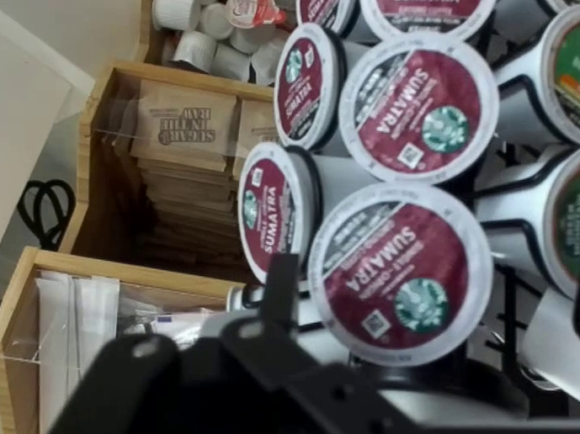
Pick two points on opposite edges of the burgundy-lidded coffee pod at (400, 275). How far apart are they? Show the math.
Actual size ~ 5.2 cm
Edges: (400, 183), (400, 367)
Apparent size = 367 - 183 = 184 px
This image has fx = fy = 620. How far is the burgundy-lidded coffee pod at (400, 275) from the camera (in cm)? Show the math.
Depth = focal length * actual size / apparent size = 620 * 5.2 / 184 = 17.5 cm
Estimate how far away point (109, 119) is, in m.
0.387
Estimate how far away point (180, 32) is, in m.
0.488
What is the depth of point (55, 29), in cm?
45.3
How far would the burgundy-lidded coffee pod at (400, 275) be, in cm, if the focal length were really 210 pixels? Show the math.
Depth = focal length * actual size / apparent size = 210 * 5.2 / 184 = 5.9 cm
